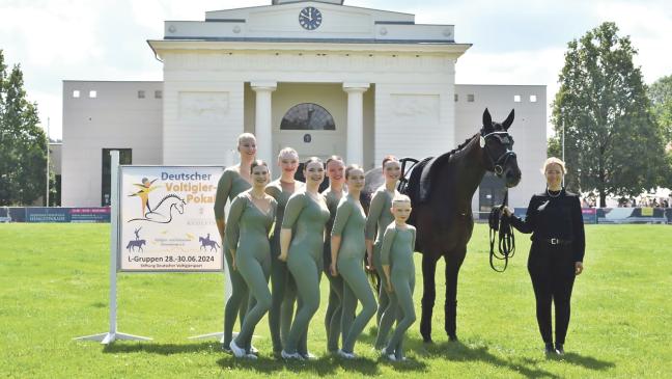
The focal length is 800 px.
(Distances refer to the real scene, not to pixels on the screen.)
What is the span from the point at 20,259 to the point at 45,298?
7.50 metres

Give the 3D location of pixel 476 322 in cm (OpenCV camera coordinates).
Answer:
(205, 194, 1166)

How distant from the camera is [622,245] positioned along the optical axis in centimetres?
2645

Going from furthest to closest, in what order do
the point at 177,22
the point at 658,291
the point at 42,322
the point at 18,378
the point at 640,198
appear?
the point at 640,198, the point at 177,22, the point at 658,291, the point at 42,322, the point at 18,378

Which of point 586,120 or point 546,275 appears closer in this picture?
point 546,275

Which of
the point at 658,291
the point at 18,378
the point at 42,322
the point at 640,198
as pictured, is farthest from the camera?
the point at 640,198

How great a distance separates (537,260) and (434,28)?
46.6 m

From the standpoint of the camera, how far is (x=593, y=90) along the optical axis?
61688 mm

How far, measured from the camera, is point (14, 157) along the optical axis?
61.2 metres

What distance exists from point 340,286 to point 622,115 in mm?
57488

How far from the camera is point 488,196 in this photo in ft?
187

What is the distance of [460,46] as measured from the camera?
52.8 metres

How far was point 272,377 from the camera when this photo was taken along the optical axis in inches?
297

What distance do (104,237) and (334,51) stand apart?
26644 mm

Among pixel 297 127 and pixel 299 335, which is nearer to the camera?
pixel 299 335

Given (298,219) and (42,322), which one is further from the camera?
(42,322)

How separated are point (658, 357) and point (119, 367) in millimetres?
5932

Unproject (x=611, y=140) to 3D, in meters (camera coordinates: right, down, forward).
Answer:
(20.94, -3.71, 60.69)

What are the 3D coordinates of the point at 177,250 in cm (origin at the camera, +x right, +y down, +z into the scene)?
(-204, 79, 1030)

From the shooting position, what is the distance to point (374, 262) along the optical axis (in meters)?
8.55

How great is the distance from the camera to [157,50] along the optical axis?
53031 millimetres

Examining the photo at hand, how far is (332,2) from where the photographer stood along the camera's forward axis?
59.1 metres

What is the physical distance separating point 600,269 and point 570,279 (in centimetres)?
1082
